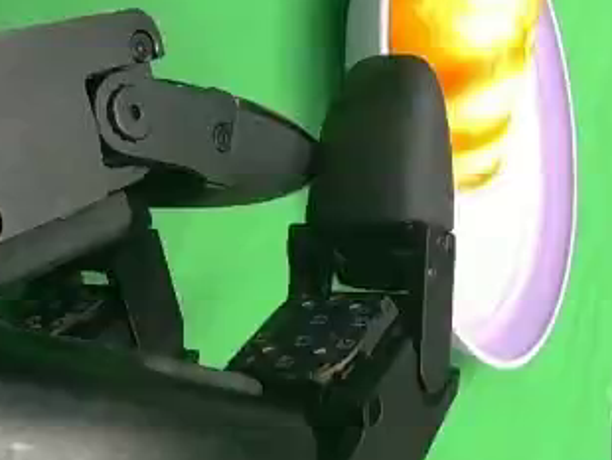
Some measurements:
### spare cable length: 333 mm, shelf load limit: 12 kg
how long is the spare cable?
The spare cable is 333 mm long.

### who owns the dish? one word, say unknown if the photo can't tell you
unknown

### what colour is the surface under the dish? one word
green

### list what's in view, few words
black robot gripper, pale dish, orange-yellow item, green surface

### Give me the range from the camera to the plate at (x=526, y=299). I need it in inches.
11.7 inches.

